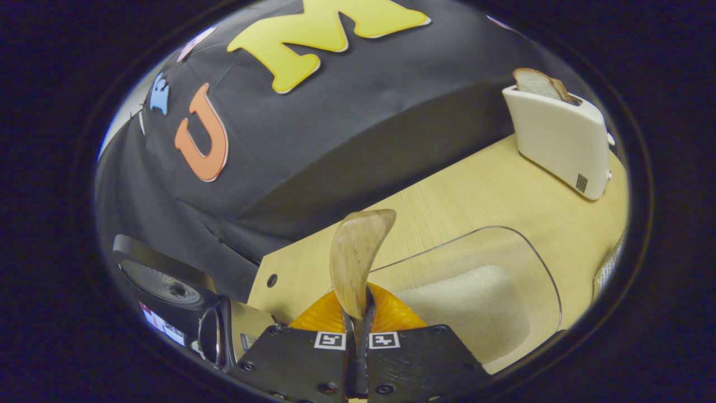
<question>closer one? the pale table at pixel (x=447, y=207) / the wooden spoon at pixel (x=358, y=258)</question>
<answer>The wooden spoon.</answer>
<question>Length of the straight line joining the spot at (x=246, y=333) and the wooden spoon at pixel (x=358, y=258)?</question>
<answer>9.2 inches.</answer>
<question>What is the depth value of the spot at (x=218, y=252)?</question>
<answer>26.8 inches.</answer>
